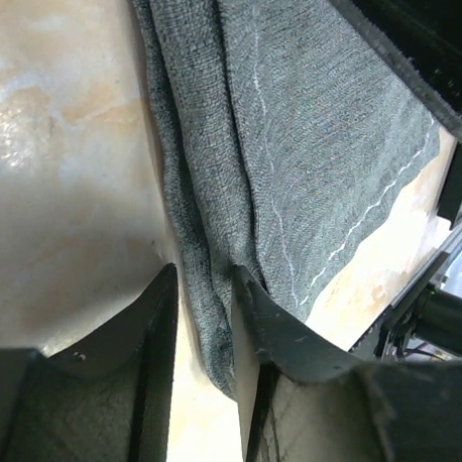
Say the depth of the cloth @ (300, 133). I need it in millimeters.
About 173 mm.
If you want to line up with the cloth, is it a left or a right move?
Right.
